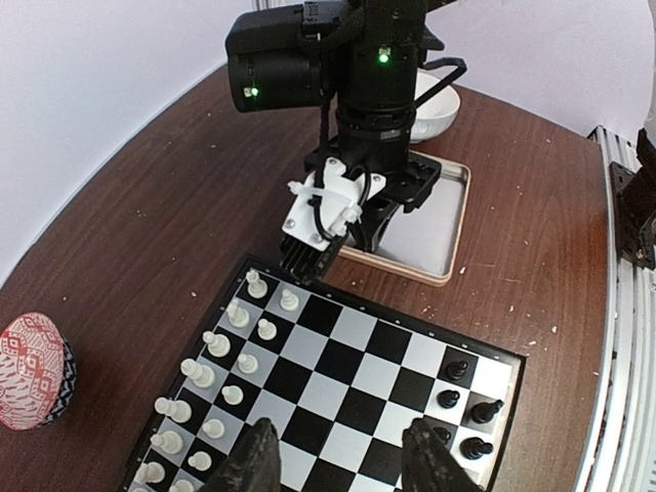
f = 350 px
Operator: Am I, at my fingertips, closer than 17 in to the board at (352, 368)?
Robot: yes
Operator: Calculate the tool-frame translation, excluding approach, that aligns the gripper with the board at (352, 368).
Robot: right: 0.4 in / down: 4.3 in
